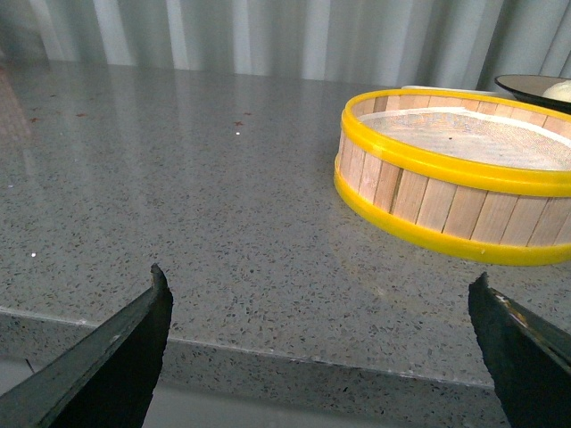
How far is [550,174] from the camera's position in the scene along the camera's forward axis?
20.6 centimetres

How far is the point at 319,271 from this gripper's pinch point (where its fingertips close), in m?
0.123

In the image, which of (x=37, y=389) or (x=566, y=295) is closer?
(x=37, y=389)

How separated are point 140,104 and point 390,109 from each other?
1.218 feet

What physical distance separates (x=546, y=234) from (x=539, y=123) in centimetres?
18.5

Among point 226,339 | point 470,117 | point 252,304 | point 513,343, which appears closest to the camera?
point 513,343

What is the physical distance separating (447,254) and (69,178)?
0.320m

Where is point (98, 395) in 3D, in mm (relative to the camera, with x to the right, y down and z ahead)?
(-35, 33, 67)

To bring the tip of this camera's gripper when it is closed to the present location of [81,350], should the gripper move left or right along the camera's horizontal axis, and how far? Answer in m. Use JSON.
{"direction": "left", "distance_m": 0.049}

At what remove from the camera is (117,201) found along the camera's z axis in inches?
11.23

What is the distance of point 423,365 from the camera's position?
16.9cm

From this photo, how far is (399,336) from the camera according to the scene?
182 millimetres

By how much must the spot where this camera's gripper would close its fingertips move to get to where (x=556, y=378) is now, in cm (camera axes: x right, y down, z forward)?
(4.6, 1.1, -3.0)

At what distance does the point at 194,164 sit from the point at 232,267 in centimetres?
16.9

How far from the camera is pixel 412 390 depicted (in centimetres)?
16.8

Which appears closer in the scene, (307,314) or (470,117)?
(307,314)

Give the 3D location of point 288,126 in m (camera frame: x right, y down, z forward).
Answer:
(0.004, -0.125, 0.476)

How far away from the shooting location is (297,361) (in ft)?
0.557

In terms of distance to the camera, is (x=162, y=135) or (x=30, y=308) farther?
(x=162, y=135)

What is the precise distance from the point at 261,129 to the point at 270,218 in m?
0.219

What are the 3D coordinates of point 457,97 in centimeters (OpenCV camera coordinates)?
(18.9, -13.4, 38.8)

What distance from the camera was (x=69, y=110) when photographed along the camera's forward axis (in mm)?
497

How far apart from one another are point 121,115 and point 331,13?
0.446 metres

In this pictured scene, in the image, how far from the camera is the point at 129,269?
0.217 metres

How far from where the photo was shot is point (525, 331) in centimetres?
7.8

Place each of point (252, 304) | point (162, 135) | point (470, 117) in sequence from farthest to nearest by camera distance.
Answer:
1. point (162, 135)
2. point (470, 117)
3. point (252, 304)

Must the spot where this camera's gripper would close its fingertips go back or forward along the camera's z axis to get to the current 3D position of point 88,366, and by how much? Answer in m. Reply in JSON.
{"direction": "back", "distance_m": 0.036}
